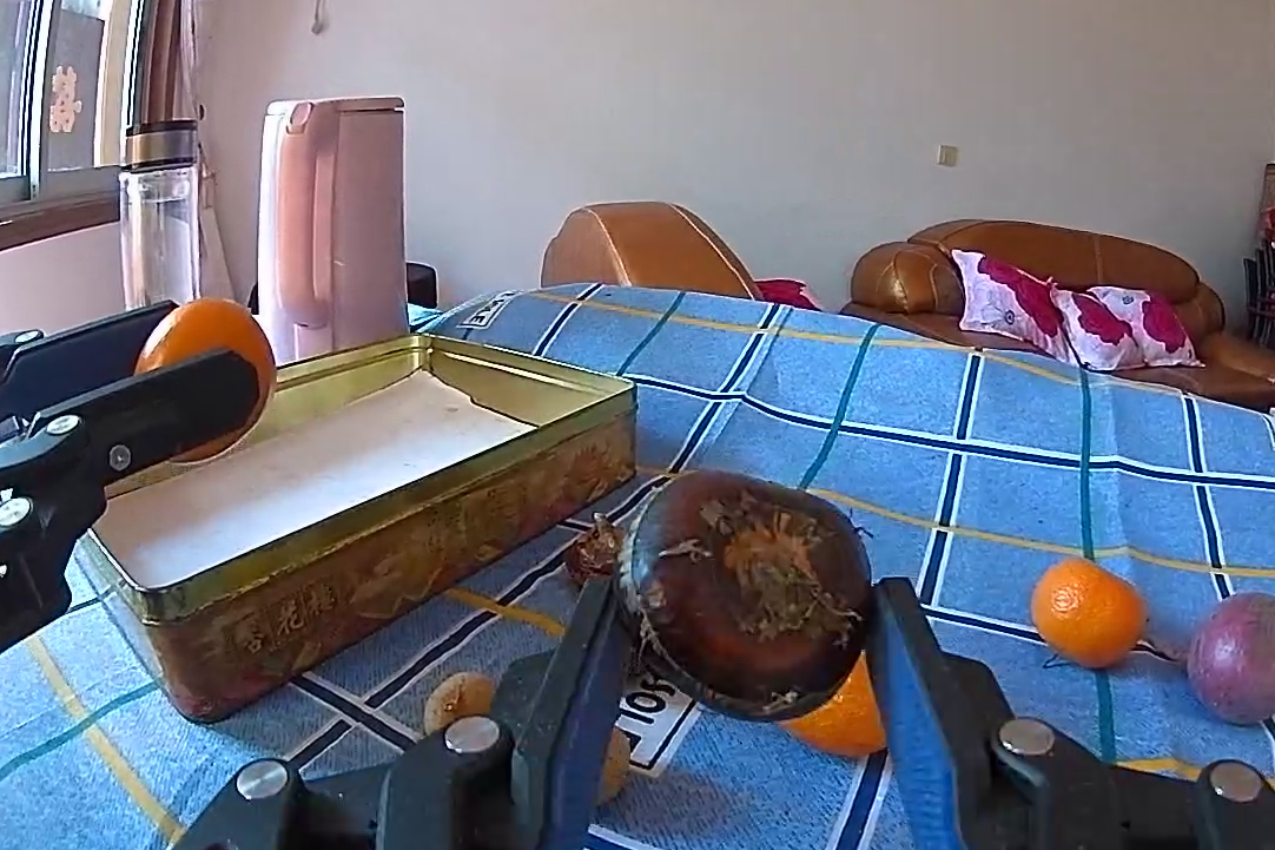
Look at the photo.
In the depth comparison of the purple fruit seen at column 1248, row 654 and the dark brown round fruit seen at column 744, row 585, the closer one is the dark brown round fruit.
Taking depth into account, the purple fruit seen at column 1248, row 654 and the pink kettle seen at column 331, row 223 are 0.60 m apart.
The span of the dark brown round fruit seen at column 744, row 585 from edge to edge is 0.04 m.
